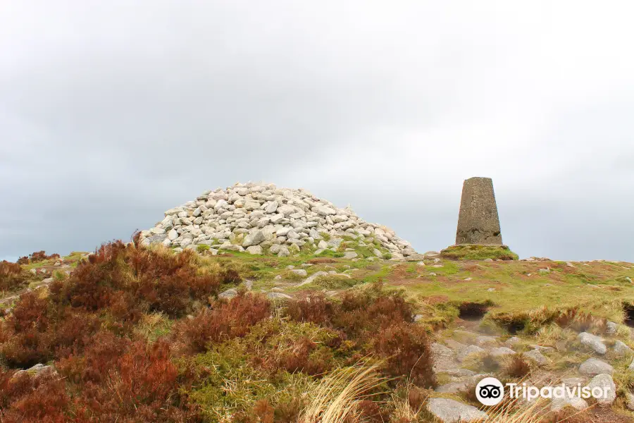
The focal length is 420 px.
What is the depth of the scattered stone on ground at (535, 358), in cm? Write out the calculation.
Opposite edges: (526, 351), (547, 364)
True size ≈ 33.1 cm
Size in pixels = sqrt((547 - 526)^2 + (364 - 351)^2) = 25 px
Depth = focal length * true size / size in pixels = 420 * 33.1 / 25 = 556.1 cm
